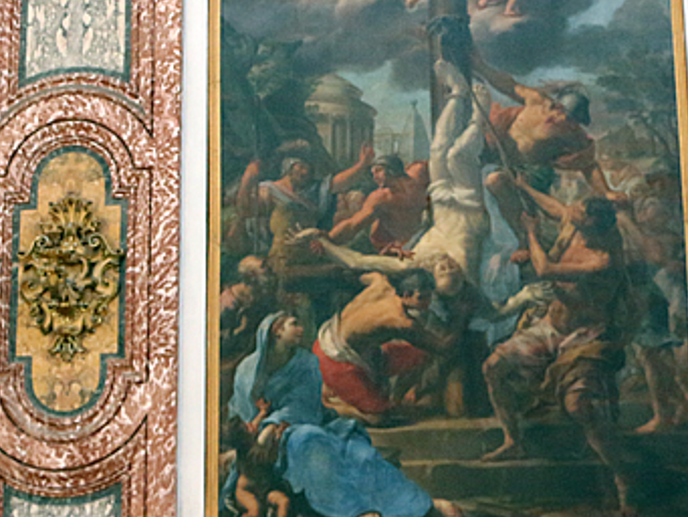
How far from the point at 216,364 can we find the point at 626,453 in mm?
2320

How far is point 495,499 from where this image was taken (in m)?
10.5

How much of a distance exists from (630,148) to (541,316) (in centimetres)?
109

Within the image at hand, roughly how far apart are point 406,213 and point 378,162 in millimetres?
349

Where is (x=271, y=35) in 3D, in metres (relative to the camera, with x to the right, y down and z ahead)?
(-0.43, -1.33, 11.42)

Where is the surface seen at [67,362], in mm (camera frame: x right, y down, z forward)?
(-1586, 598, 10962)

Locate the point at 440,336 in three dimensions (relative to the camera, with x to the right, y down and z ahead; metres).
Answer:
(0.54, 0.43, 10.83)

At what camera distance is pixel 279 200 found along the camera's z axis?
11.1m

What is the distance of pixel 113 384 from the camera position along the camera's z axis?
10900 mm

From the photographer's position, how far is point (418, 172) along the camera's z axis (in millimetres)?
11064

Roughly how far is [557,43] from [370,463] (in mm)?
2667

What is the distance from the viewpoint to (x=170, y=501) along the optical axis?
420 inches

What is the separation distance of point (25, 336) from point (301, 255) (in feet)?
5.47

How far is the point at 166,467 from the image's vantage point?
35.2ft

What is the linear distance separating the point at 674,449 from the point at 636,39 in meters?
2.38

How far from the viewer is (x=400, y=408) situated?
10739 mm

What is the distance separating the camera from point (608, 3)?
11.2m

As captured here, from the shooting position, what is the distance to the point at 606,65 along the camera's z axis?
11132 millimetres
